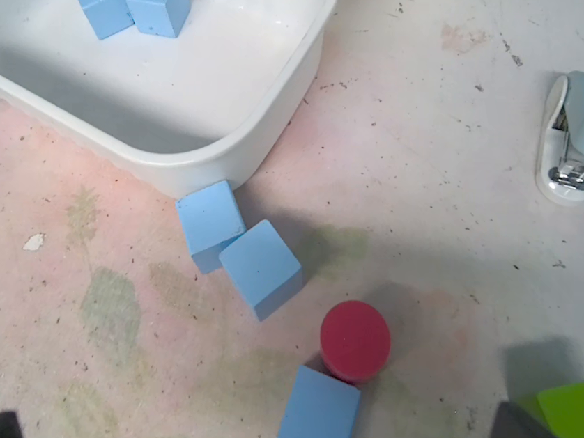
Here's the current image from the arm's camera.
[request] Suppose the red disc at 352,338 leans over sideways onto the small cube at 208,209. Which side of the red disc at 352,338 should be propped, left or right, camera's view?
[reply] left
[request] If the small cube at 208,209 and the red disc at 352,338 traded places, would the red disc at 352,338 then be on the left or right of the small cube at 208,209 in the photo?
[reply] left
